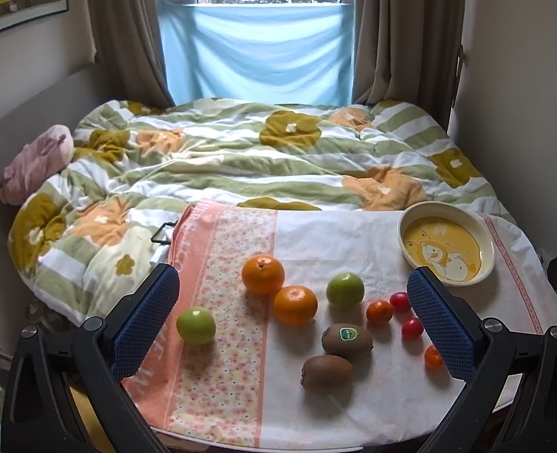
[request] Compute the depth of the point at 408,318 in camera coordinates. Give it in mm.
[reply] 346 millimeters
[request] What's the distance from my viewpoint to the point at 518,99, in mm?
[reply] 687 millimeters
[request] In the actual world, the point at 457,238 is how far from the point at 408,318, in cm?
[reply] 20.4 centimeters
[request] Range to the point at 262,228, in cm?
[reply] 48.8 centimeters
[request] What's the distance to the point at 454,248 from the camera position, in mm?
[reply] 418 millimeters
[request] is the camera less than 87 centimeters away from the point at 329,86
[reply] no
